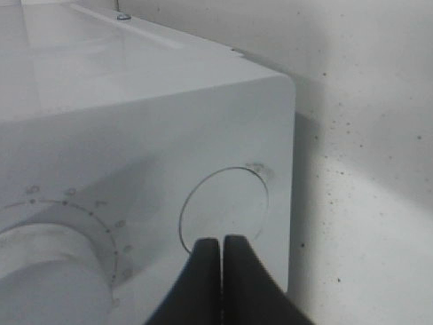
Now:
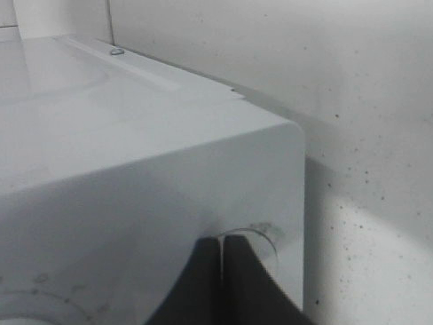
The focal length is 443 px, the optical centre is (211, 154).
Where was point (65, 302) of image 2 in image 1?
[89, 214]
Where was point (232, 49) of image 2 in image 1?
[234, 17]
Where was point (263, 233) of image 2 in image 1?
[257, 173]
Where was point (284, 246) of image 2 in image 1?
[274, 187]
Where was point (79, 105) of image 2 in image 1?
[95, 58]
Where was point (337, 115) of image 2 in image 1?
[324, 74]
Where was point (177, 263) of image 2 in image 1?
[182, 191]
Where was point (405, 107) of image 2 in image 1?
[382, 64]
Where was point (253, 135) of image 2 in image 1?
[251, 85]
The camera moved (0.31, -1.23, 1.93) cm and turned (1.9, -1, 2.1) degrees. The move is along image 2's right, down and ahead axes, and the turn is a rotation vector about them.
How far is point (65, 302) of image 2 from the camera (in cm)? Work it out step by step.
In image 1: (89, 214)
Lens distortion: small
Corrected for the turn = (89, 214) rotated by (-1.9, 1, -2.1) degrees = (99, 233)
Parallax in y = 233 − 302 = -69 px
Pixels from centre = 233 − 154 = 79 px
Depth = (focal length × move down − pixels from centre × move ahead) ÷ parallax = (443 × (-1.23) − 79 × 1.93) ÷ (-69) = (-544.89 − 152.47) ÷ (-69) = -697.36 ÷ (-69) = 10.1 cm
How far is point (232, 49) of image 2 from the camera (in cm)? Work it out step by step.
In image 1: (234, 17)
Lens distortion: small
Corrected for the turn = (234, 17) rotated by (-1.9, 1, -2.1) degrees = (237, 32)
Parallax in y = 32 − 49 = -17 px
Pixels from centre = 32 − 154 = -122 px
Depth = (focal length × move down − pixels from centre × move ahead) ÷ parallax = (443 × (-1.23) − (-122) × 1.93) ÷ (-17) = (-544.89 − (-235.46)) ÷ (-17) = -309.43 ÷ (-17) = 18.2 cm
